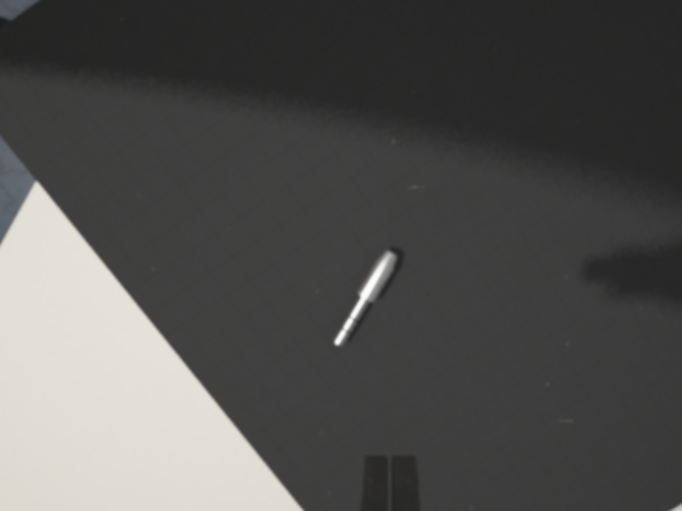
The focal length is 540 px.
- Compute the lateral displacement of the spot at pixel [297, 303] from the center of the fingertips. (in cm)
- left by 5 centimetres
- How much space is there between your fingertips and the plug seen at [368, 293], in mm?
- 167 millimetres
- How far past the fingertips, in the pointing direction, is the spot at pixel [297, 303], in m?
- 0.17 metres
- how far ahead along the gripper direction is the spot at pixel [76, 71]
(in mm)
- 167 millimetres
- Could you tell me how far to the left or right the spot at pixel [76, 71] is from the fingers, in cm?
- left by 15 centimetres
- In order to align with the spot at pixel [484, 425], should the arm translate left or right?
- right
